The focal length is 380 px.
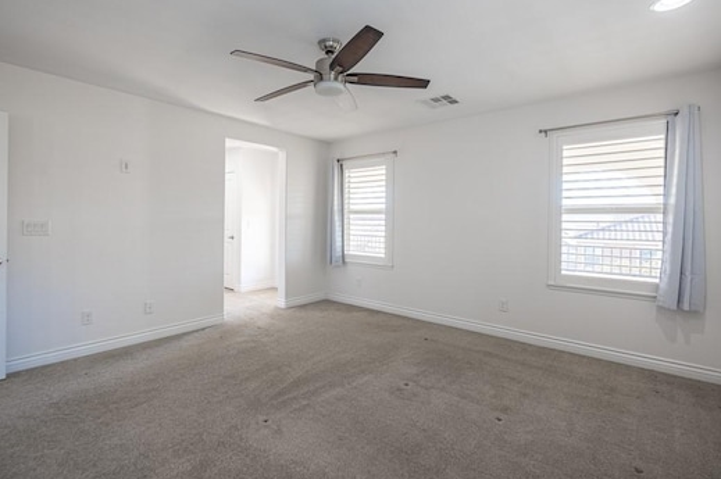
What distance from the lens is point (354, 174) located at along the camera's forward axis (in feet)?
18.5

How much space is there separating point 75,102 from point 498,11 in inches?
139

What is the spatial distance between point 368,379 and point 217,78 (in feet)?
9.39

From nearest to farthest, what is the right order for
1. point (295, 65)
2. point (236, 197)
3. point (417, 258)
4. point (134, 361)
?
point (295, 65)
point (134, 361)
point (417, 258)
point (236, 197)

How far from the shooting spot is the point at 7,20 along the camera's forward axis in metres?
2.17

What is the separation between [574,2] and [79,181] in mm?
4031

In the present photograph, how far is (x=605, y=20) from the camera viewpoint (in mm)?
2408

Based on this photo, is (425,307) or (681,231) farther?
(425,307)

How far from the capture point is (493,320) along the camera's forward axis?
14.5 feet

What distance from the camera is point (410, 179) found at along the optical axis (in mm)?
5023

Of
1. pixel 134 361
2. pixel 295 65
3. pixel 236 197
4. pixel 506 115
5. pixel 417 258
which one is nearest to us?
pixel 295 65

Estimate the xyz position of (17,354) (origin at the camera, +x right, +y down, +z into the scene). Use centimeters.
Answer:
(-286, 96, 296)

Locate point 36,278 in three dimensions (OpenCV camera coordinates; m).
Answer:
(-2.79, 0.33, 3.04)

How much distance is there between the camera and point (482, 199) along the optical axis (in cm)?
445

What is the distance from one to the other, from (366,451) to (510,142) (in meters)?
3.46

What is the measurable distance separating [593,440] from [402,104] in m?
3.24

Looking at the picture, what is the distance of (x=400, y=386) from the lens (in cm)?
301

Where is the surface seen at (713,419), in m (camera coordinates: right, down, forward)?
(2.31, 1.18, 2.71)

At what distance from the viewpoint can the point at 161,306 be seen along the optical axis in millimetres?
3946

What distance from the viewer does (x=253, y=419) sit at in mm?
2431

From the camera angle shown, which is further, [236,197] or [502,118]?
[236,197]

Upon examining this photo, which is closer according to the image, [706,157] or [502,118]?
[706,157]

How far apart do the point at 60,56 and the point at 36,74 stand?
526 mm
